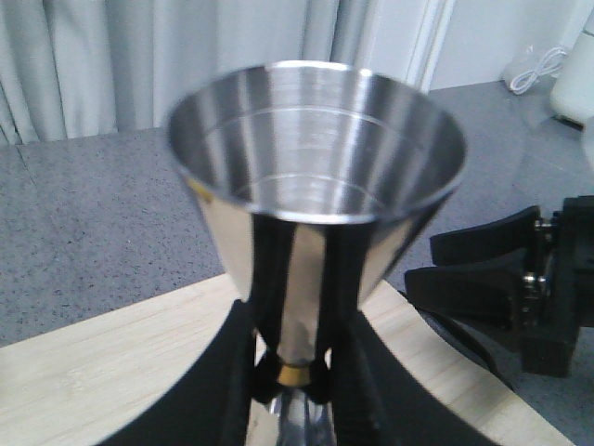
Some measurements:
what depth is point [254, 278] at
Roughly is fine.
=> Depth: 7cm.
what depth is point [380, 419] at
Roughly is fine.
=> Depth: 6cm.
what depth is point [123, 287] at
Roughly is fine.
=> Depth: 37cm.
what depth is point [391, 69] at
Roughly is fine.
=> Depth: 85cm.
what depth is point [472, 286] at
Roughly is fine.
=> Depth: 25cm.
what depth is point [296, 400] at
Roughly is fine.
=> Depth: 9cm.
